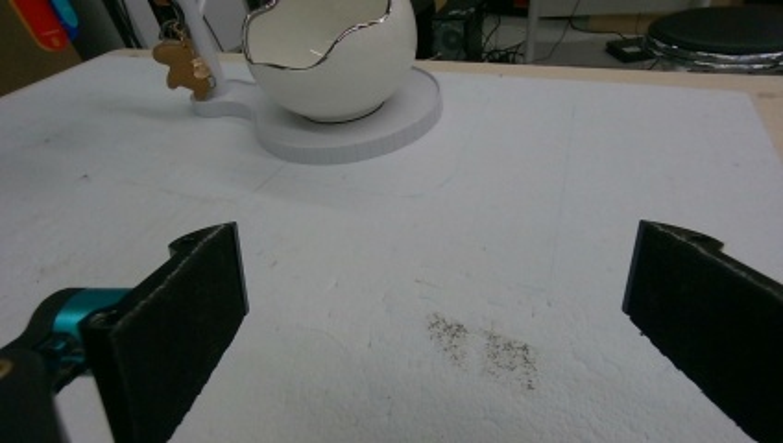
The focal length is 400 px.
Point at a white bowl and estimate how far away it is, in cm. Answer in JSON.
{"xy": [333, 63], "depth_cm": 26.5}
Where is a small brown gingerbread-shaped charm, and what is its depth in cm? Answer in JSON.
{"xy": [189, 76], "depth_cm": 37.1}
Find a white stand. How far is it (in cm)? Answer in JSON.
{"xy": [309, 143], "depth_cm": 30.7}
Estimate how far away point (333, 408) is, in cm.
16.6
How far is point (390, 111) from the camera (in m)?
0.326
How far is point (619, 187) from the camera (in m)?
0.248
